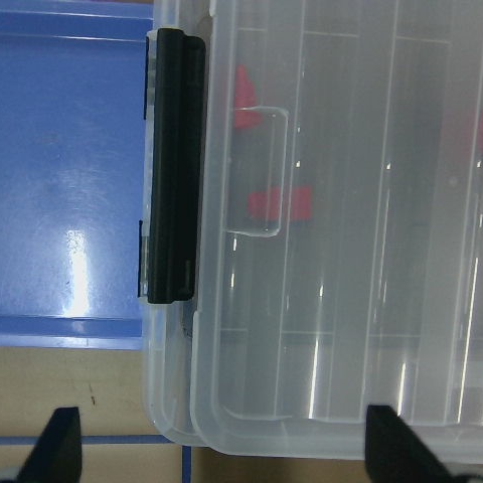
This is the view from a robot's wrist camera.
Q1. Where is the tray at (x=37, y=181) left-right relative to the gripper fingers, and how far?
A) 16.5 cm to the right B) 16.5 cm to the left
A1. B) 16.5 cm to the left

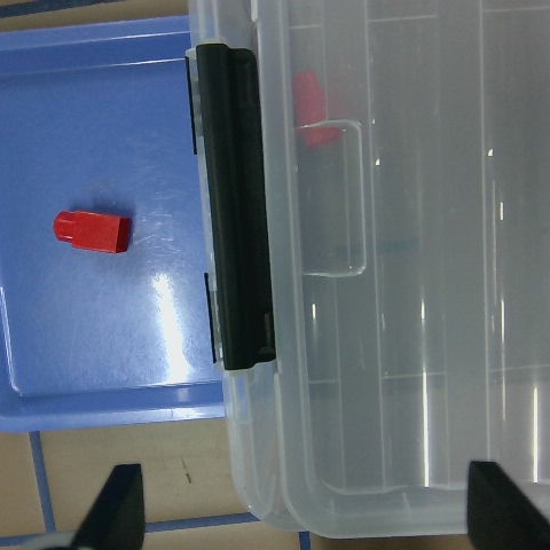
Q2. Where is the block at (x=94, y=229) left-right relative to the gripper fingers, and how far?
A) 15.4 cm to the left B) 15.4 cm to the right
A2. A) 15.4 cm to the left

